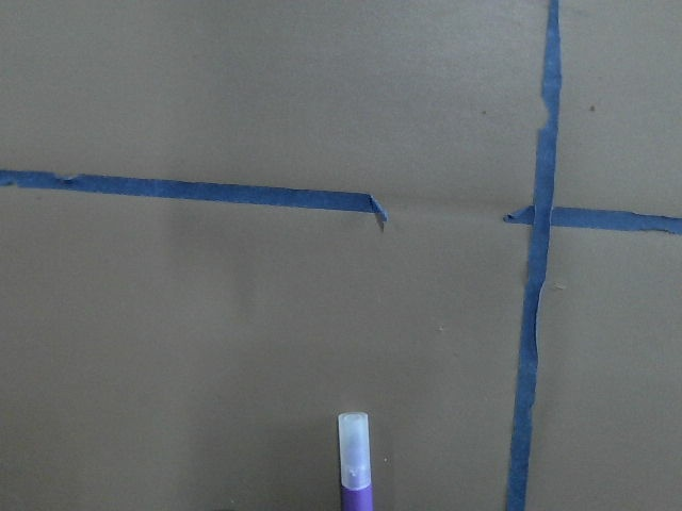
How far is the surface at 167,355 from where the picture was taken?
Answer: around 0.278 m
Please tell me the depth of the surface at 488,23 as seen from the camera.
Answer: around 0.265 m
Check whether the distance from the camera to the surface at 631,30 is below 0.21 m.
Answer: no
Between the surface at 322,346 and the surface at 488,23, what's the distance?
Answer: around 0.197 m
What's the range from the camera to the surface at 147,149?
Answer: around 0.280 m
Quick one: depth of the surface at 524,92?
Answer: around 0.263 m
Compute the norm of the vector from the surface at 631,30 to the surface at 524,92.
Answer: around 0.063 m
